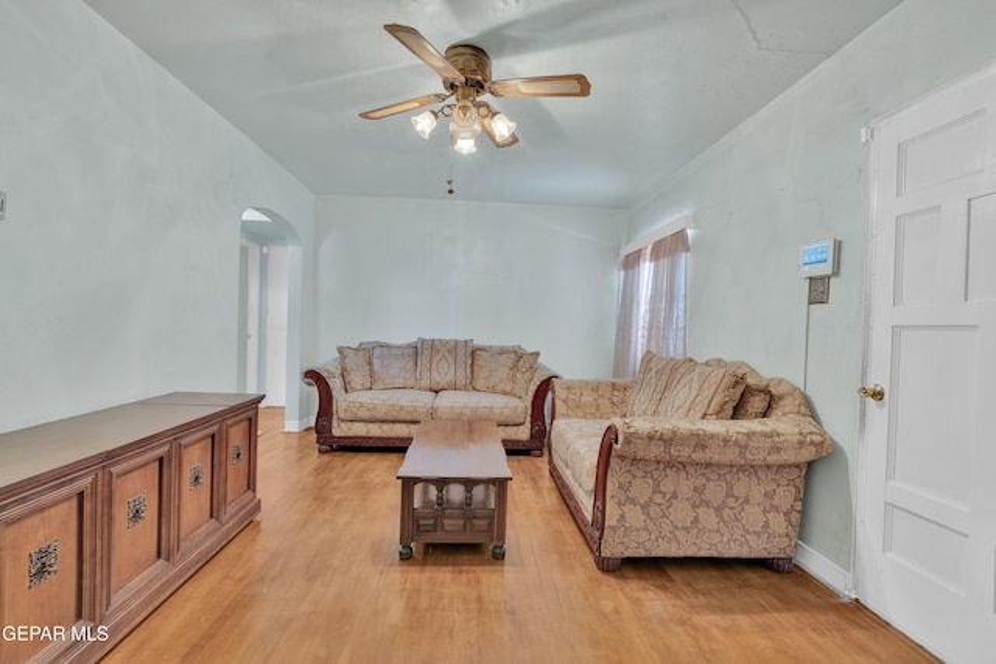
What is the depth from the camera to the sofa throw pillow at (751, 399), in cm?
239.6
